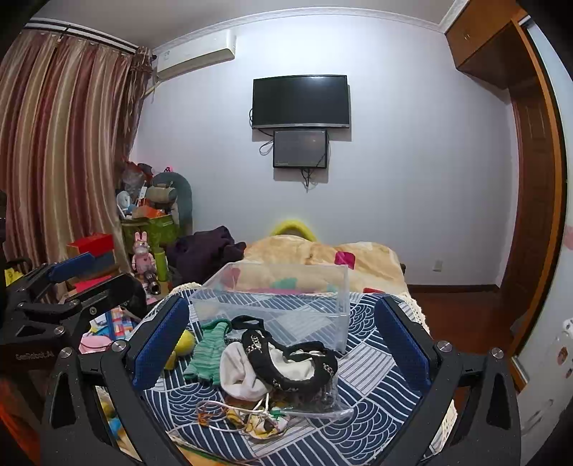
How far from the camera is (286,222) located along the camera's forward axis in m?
1.735

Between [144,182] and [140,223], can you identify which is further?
[144,182]

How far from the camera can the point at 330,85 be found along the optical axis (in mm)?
1323

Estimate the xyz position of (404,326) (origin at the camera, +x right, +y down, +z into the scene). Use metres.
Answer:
(0.055, 0.039, 0.081)

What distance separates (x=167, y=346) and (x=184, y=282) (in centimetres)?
83.4

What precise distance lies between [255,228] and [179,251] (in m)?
0.873

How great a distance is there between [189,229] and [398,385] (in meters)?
1.949

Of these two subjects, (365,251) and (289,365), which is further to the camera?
(365,251)

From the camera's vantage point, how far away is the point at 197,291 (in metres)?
0.359

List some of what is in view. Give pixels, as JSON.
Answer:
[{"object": "clear plastic bin", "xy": [287, 305]}]

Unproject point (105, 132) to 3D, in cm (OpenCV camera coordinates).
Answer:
(-150.4, -90.9, 130.0)

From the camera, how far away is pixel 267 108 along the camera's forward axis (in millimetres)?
1468

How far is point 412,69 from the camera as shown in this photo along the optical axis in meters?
1.166

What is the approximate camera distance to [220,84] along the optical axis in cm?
154.2

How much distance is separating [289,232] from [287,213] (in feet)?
0.481

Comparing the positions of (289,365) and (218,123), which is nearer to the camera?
(289,365)

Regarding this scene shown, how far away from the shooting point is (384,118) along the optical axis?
136.1 cm

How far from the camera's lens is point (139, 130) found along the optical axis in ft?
5.902
